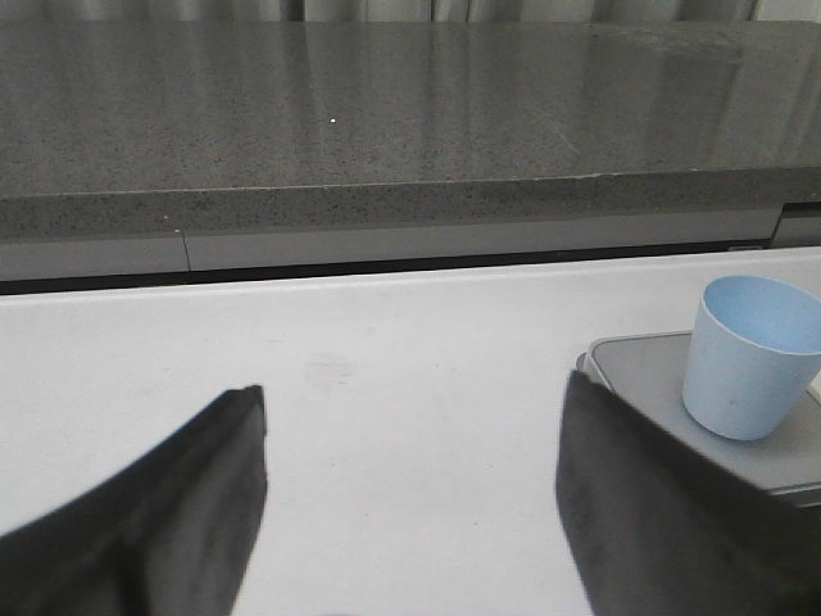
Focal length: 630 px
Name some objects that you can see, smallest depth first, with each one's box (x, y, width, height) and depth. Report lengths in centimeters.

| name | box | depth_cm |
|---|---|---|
| light blue cup | [682, 276, 139, 164] | 39.4 |
| gray tray | [580, 332, 241, 174] | 44.8 |

